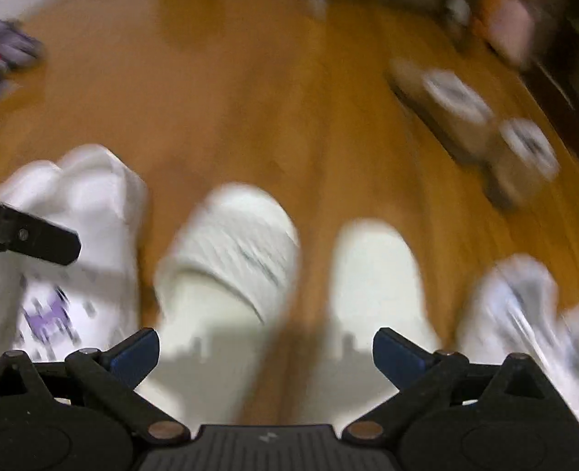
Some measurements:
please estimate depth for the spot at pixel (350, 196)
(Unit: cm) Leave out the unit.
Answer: 41.9
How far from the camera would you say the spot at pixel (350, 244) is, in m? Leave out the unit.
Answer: 0.344
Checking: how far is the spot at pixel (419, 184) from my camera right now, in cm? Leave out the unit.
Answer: 44.4
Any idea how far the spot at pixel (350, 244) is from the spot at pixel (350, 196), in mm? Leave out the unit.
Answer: 96
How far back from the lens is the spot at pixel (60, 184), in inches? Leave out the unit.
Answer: 11.4
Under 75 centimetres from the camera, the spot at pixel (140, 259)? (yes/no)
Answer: yes
